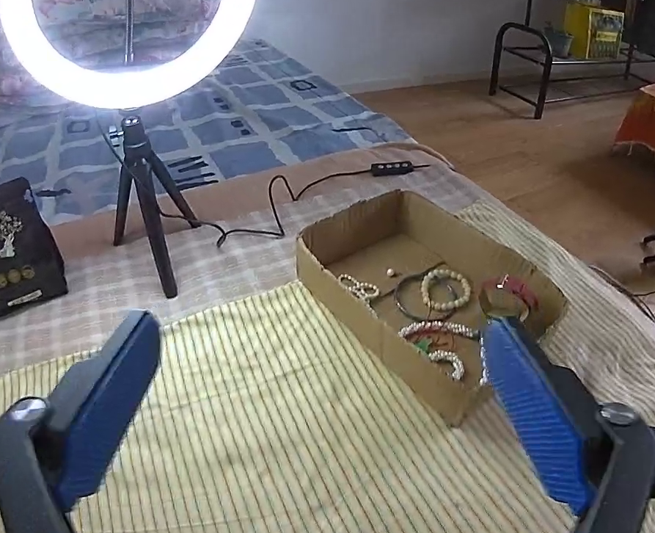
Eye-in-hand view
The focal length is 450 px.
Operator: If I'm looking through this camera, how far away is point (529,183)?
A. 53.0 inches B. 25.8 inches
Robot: A.
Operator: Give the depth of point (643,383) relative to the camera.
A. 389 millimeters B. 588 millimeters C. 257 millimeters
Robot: A.
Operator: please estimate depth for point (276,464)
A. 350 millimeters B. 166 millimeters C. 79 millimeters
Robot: A.
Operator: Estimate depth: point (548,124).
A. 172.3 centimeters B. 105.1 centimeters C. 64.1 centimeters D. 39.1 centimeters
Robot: A.
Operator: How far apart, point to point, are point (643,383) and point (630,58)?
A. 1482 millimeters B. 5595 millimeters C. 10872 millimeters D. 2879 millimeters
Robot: D.
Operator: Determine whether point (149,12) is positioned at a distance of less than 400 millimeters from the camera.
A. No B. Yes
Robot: A.
